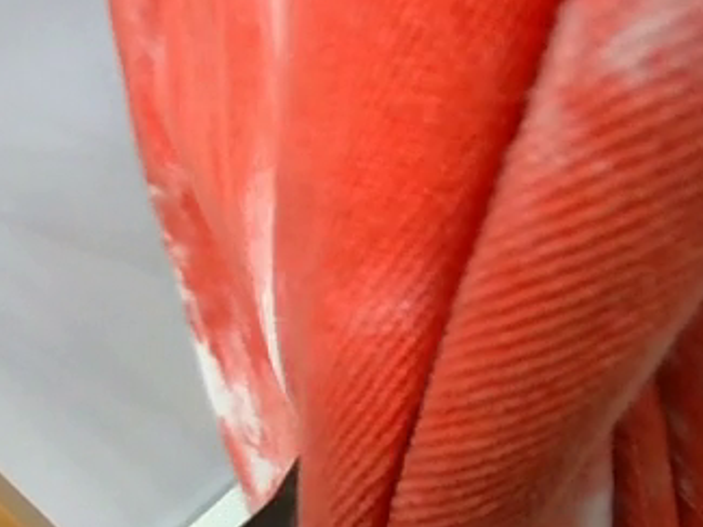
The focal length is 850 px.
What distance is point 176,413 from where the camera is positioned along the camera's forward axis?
67.4cm

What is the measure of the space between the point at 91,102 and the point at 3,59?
0.06 meters

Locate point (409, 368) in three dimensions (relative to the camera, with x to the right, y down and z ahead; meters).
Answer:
(0.005, 0.009, 0.068)

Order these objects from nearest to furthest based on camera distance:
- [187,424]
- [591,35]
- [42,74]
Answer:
[591,35]
[42,74]
[187,424]

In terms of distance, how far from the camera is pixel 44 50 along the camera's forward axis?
1.915 feet

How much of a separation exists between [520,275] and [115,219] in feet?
1.94

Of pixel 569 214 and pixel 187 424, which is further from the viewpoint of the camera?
pixel 187 424

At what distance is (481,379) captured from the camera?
0.07m

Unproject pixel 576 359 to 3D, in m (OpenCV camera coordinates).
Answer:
(0.017, 0.007, 0.064)

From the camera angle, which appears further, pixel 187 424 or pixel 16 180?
pixel 187 424

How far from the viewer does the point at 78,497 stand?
645mm

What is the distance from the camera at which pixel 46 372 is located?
61.6 centimetres

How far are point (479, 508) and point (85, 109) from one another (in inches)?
22.95

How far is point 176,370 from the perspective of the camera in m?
0.67

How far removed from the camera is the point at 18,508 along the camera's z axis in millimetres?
350

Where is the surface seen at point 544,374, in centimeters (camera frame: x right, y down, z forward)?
(1.5, 0.9, 6.4)

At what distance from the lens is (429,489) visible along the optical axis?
0.07 m

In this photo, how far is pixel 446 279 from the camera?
0.07m

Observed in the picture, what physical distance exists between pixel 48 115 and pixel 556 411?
0.58 m

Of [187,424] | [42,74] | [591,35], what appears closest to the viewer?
[591,35]

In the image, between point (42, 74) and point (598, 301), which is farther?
point (42, 74)

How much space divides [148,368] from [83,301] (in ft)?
0.24
